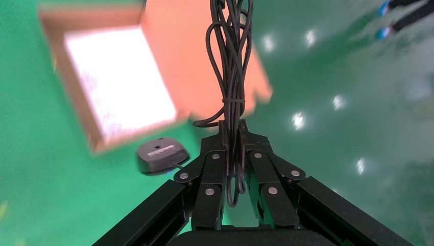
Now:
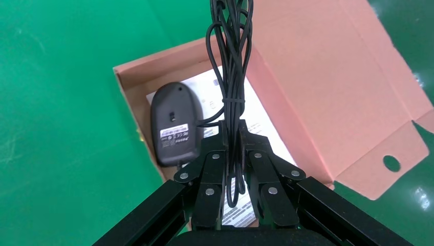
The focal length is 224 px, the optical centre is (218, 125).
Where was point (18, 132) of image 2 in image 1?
out of view
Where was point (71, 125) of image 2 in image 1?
[4, 61]
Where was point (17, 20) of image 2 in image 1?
out of view
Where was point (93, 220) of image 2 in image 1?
[17, 129]
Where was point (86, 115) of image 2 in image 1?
[18, 56]
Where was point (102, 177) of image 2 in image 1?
[28, 101]
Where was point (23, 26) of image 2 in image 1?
out of view
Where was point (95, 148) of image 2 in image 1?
[24, 81]
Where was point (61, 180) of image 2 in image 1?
out of view
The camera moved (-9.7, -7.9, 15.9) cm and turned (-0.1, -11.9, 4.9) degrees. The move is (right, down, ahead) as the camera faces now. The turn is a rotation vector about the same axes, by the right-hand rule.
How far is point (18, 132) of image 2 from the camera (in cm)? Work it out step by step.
Same point in image 1: out of view, so can't triangulate
Depth by eye ≈ 25.3 cm
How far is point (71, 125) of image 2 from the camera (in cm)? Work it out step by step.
Same point in image 1: (4, 61)
Lens distortion: small
Without the rotation = (4, 61) rotated by (0.1, 11.9, -4.9) degrees = (75, 84)
Disparity in y = 84 - 125 = -41 px
Pixels from centre = 84 - 125 = -41 px
Depth = (focal length · move down - pixels from centre · move ahead) / disparity = (224 · (-7.9) - (-41) · 15.9) / (-41) = (-1769.6 - (-651.9)) / (-41) = -1117.7 / (-41) = 27.3 cm
